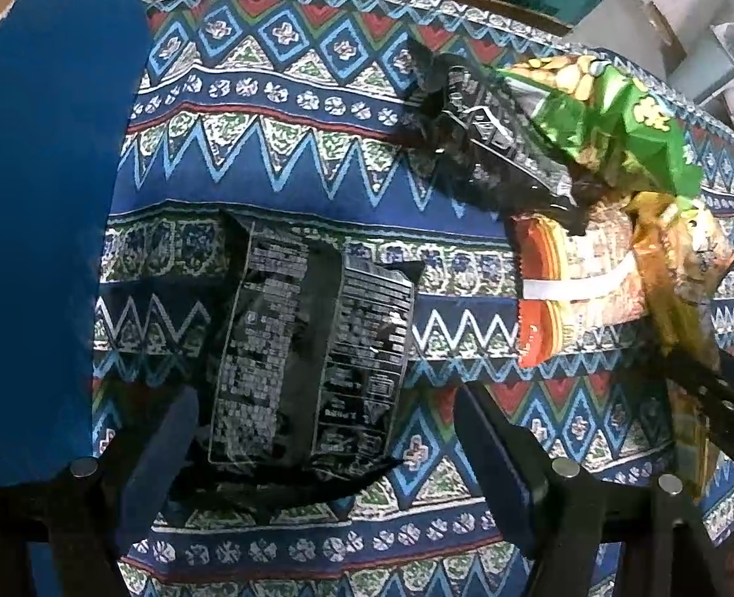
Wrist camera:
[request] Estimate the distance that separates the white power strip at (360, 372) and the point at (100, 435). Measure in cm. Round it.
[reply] not in this picture
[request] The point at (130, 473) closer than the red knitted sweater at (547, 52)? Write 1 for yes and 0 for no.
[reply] red knitted sweater not found
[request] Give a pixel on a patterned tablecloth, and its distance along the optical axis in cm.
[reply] (294, 98), 17 cm
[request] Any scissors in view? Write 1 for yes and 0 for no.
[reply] 0
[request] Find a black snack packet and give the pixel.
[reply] (307, 354)
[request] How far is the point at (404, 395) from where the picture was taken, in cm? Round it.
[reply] 17 cm
